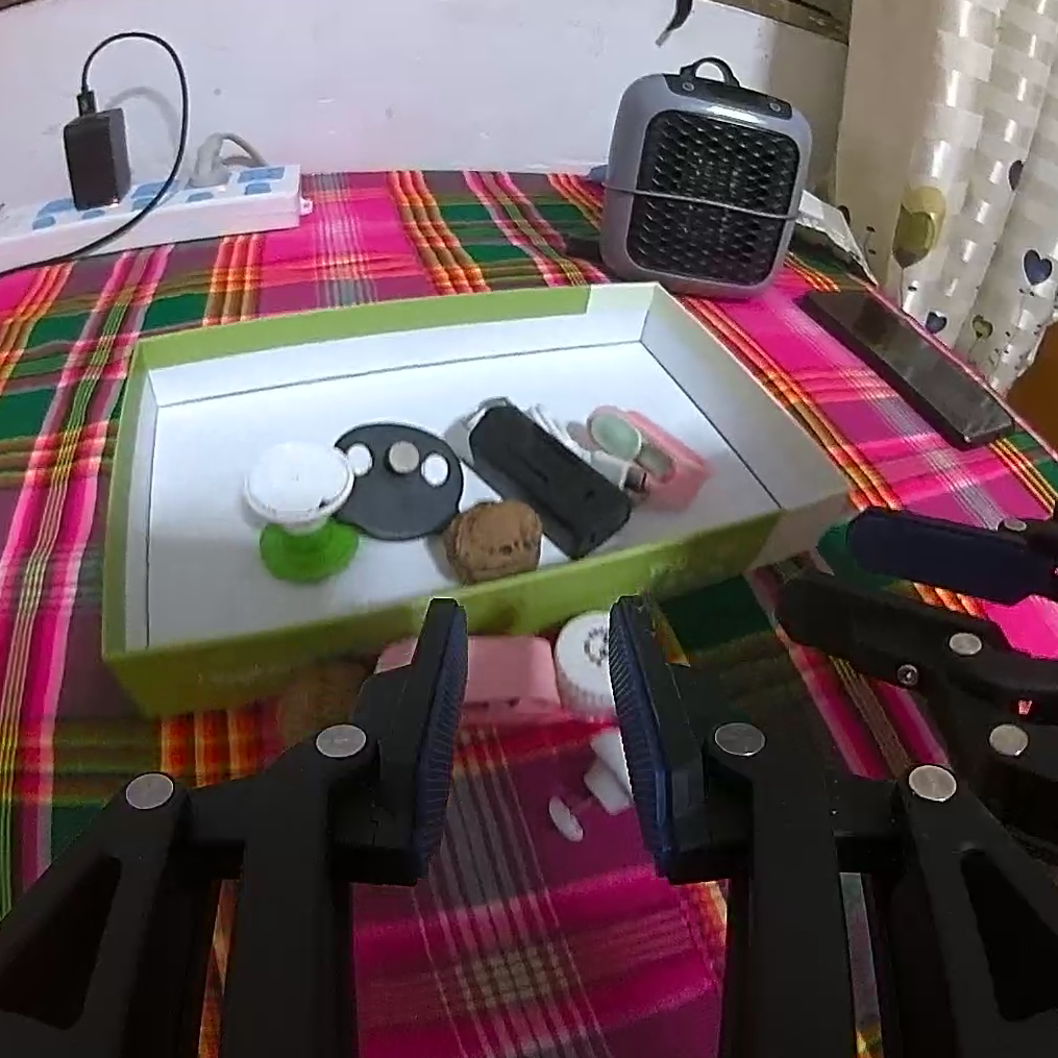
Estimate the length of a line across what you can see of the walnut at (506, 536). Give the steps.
True size ≈ 3.0 cm
Opposite edges: (444, 551), (540, 529)
Size in pixels = sqrt((540 - 444)^2 + (551 - 529)^2) = 98 px
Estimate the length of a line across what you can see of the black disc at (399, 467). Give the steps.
True size ≈ 4.1 cm
Opposite edges: (398, 542), (400, 423)
Size in pixels = sqrt((400 - 398)^2 + (542 - 423)^2) = 119 px
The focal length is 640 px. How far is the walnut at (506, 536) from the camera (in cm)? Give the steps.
Depth = focal length * true size / size in pixels = 640 * 3.0 / 98 = 19.6 cm
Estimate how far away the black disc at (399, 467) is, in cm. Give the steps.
Depth = focal length * true size / size in pixels = 640 * 4.1 / 119 = 22.1 cm
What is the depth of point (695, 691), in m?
0.089
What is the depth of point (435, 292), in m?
0.346
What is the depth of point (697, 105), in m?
0.307
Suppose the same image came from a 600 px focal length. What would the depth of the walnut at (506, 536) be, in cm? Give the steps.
Depth = focal length * true size / size in pixels = 600 * 3.0 / 98 = 18.4 cm
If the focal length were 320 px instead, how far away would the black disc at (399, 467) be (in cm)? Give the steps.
Depth = focal length * true size / size in pixels = 320 * 4.1 / 119 = 11.0 cm
